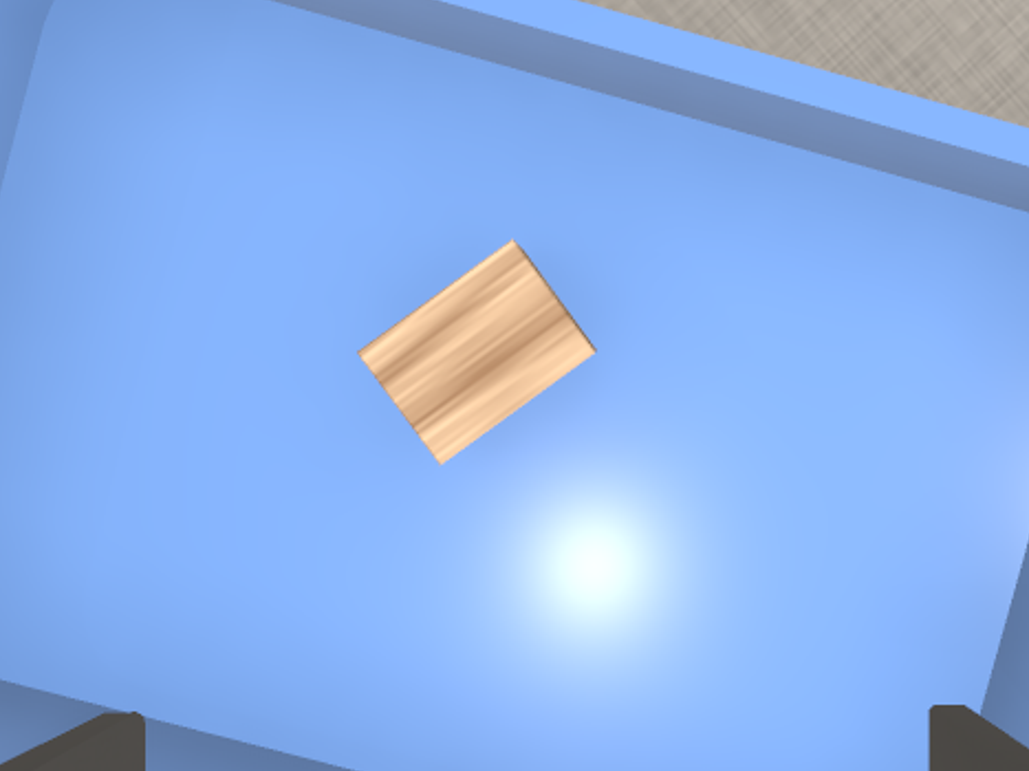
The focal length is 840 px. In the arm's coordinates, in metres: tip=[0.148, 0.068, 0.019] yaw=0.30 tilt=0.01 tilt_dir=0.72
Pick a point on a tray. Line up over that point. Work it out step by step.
Tray: at (609, 569)
Going straight down, the gripper lands at: (567, 568)
Gap right in the image ~ 0.009 m
Gap up in the image ~ -0.001 m
Image right, in the arm's axes = (cos(yaw), sin(yaw)) = (cos(0.30), sin(0.30)) = (0.955, 0.296)
Image up, in the arm's axes = (-sin(yaw), cos(yaw)) = (-0.296, 0.955)
Move = gap right * image right + gap up * image up = 0.009 * (0.955, 0.296) + (-0.001) * (-0.296, 0.955) = (0.009, 0.002) m
New position = tip + move = (0.148, 0.068) + (0.009, 0.002) = (0.157, 0.070) m
Length of the move = sqrt(0.009**2 + 0.002**2) = 0.009 m
Lined up before the move (within 0.02 m)? 0.009 < 0.02, so yes
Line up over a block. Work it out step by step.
Block: at (477, 351)
Going straight down, the gripper lands at: (567, 568)
Gap right in the image ~ -0.018 m
Gap up in the image ~ 0.051 m
Image right, in the arm's axes = (cos(yaw), sin(yaw)) = (cos(0.30), sin(0.30)) = (0.955, 0.296)
Image up, in the arm's axes = (-sin(yaw), cos(yaw)) = (-0.296, 0.955)
Move = gap right * image right + gap up * image up = -0.018 * (0.955, 0.296) + 0.051 * (-0.296, 0.955) = (-0.032, 0.043) m
New position = tip + move = (0.148, 0.068) + (-0.032, 0.043) = (0.116, 0.111) m
Length of the move = sqrt((-0.032)**2 + 0.043**2) = 0.054 m
Lined up before the move (within 0.02 m)? 0.054 >= 0.02, so no
